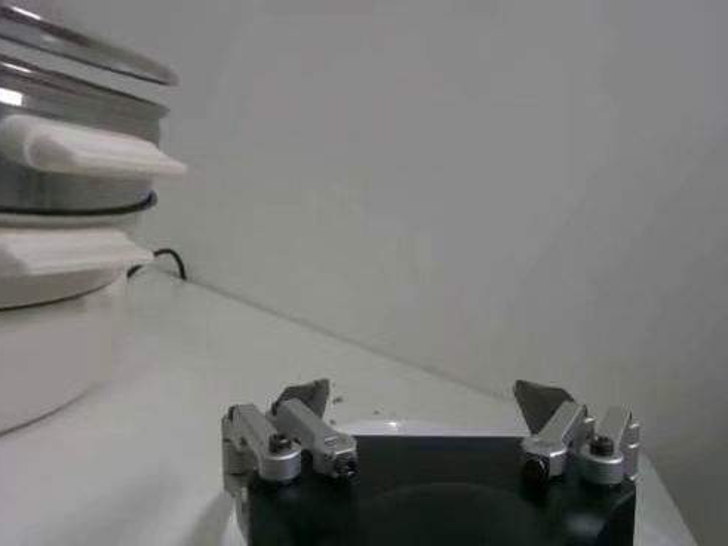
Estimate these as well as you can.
- the depth at the spot at <570, 97> in millimetres? Reply in plain English.
- It's 490 millimetres away.
- How far is the spot at <512, 301> to the spot at <30, 441> in millimetres? Reply in plain English.
- approx 442 millimetres
- Range to the spot at <476, 220> in millimetres? Reply in plain English.
- Close to 540 millimetres.
- The spot at <30, 441> further away than the spot at <512, 301>? Write 1 for yes and 0 for no.
- 0
- How much distance separates the camera from the spot at <653, 278> in millimetres? Reply in plain English.
- It's roughly 488 millimetres from the lens.
